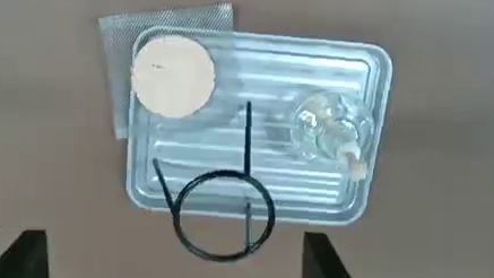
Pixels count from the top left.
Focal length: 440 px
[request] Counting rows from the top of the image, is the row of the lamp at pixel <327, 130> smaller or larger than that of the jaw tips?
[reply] The row number is smaller for the lamp at pixel <327, 130>.
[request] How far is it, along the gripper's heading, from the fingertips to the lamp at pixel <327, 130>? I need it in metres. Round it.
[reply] About 0.30 m along the axis.
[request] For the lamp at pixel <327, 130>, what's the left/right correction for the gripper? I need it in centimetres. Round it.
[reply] Around 13 cm right.
